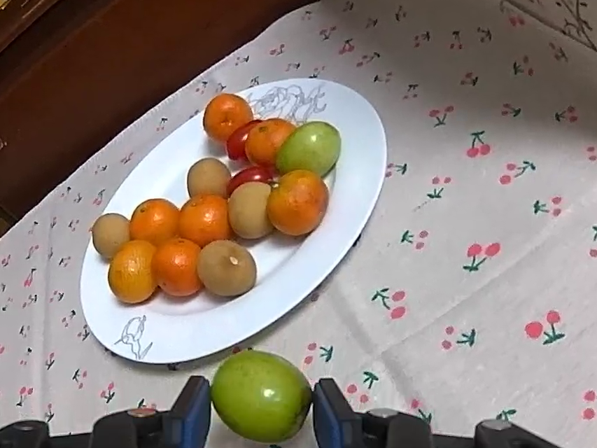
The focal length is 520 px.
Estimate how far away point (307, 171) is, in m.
0.242
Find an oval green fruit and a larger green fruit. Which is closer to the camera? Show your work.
Oval green fruit: pixel (310, 148), depth ≈ 25.8 cm
Larger green fruit: pixel (260, 395), depth ≈ 14.1 cm
Comparison: 14.1 < 25.8
Answer: larger green fruit
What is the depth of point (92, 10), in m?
0.383
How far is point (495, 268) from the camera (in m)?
0.190
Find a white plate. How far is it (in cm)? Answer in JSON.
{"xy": [159, 332], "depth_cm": 26.0}
